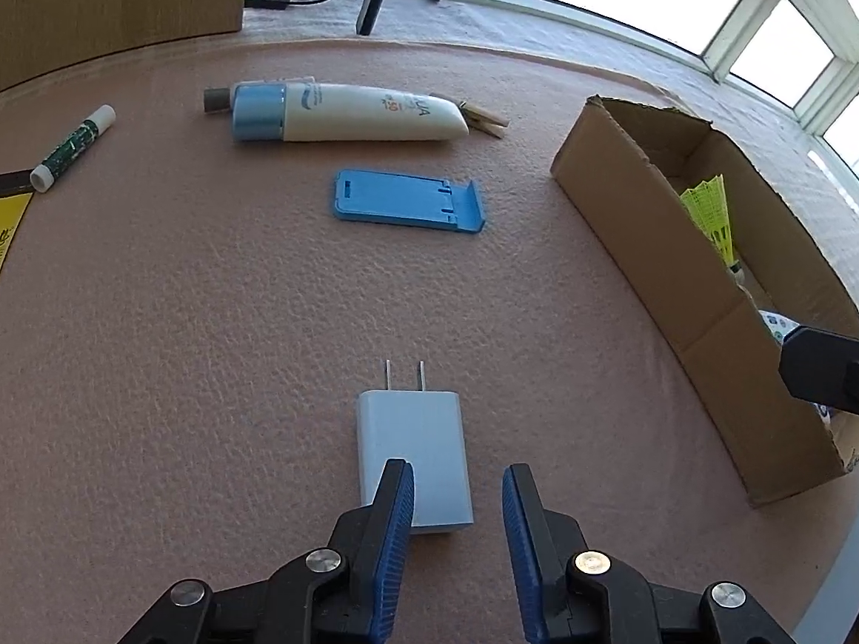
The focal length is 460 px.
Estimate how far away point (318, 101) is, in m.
0.218
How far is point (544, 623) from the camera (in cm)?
7.1
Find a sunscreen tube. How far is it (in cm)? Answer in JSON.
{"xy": [268, 111], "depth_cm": 20.7}
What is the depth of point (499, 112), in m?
0.318
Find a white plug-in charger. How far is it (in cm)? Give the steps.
Position in the image: (412, 425)
Endpoints: (359, 452), (462, 440)
Size in the image = √((462 − 359)² + (452 − 440)²) = 104 px
Physical size ≈ 3.4 cm
Depth = focal length × physical size ÷ size in the image = 460 × 3.4 ÷ 104 = 15.0 cm
